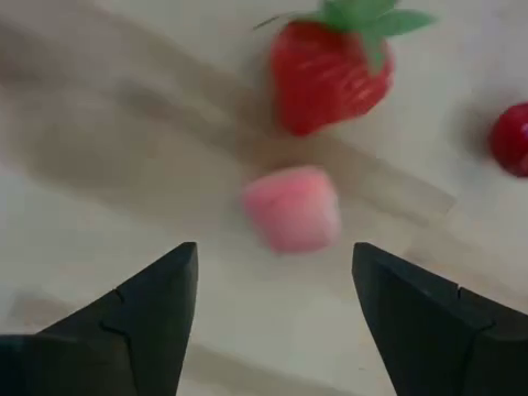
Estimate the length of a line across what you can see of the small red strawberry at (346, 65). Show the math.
Actual size ≈ 3.0 cm
Endpoints: (285, 27), (387, 91)
Apparent size = √((387 - 285)² + (91 - 27)²) = 120 px
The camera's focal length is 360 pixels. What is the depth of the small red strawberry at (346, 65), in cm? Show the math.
Distance from the camera = focal length × actual size / apparent size = 360 × 3.0 / 120 = 9.0 cm
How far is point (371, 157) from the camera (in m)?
0.123
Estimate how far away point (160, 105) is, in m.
0.112
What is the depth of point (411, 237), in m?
0.135
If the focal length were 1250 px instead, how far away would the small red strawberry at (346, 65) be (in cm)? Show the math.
Distance from the camera = focal length × actual size / apparent size = 1250 × 3.0 / 120 = 31.2 cm
